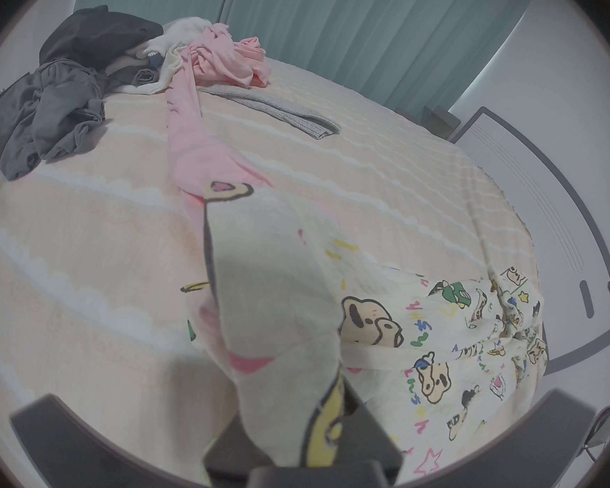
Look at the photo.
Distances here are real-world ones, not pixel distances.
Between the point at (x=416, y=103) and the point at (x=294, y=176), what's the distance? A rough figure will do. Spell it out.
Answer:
One hundred seventy-one centimetres.
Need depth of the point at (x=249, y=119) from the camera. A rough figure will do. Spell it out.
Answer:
Twenty centimetres.
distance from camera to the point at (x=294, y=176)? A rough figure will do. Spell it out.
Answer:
Sixteen centimetres.
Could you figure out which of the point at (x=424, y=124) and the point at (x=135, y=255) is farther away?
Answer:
The point at (x=424, y=124).
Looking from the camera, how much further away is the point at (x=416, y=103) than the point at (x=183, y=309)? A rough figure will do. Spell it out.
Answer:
One hundred four centimetres.
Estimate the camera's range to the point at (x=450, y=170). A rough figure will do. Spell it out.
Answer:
Fifty-three centimetres.
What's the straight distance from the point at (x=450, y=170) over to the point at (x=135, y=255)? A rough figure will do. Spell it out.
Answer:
Eighty-two centimetres.
